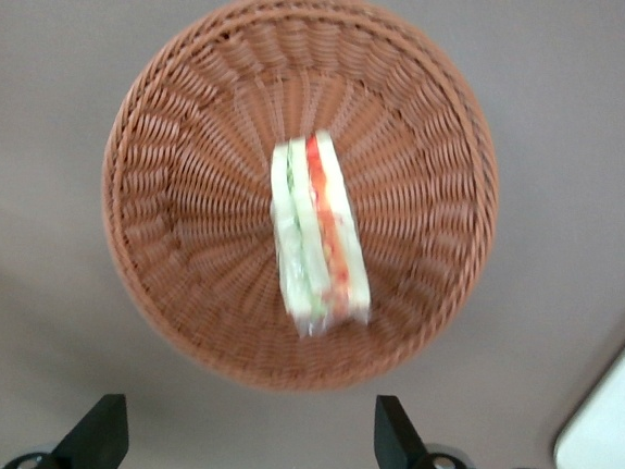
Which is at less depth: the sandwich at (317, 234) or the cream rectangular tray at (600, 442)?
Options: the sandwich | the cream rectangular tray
the sandwich

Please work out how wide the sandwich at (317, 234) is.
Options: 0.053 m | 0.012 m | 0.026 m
0.053 m

